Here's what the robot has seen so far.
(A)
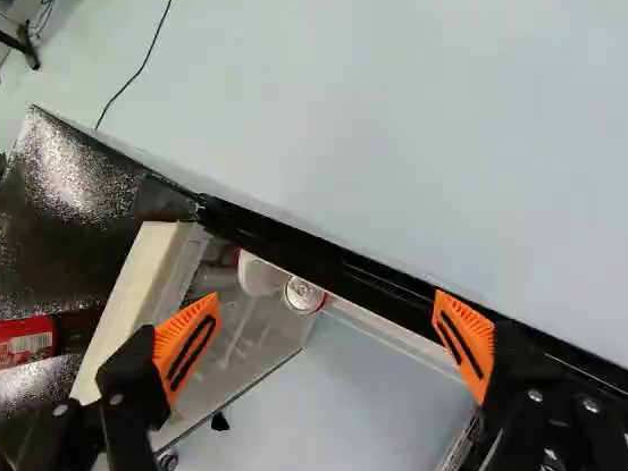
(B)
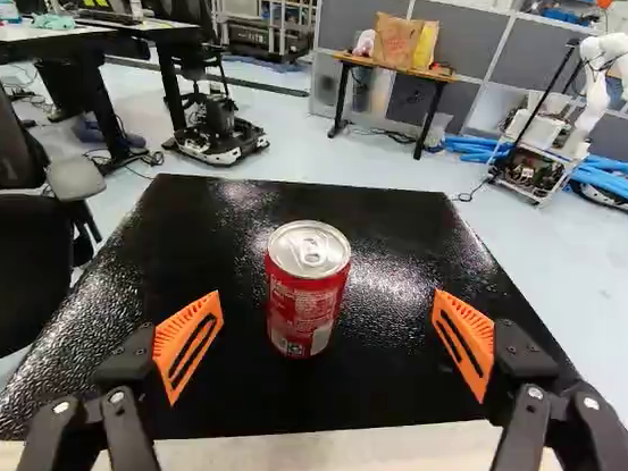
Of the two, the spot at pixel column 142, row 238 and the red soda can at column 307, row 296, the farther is the spot at pixel column 142, row 238.
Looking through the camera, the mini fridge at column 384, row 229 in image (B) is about 14.4 in away.
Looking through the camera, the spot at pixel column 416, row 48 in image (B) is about 81.8 in away.
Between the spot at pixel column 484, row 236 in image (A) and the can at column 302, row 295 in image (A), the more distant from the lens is the spot at pixel column 484, row 236 in image (A).
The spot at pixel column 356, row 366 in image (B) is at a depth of 8.7 in.
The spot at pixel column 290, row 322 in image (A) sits 38.5 in from the camera.
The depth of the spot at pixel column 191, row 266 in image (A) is 13.5 in.
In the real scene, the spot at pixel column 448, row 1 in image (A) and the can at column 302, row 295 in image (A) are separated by 52.6 in, point to point.
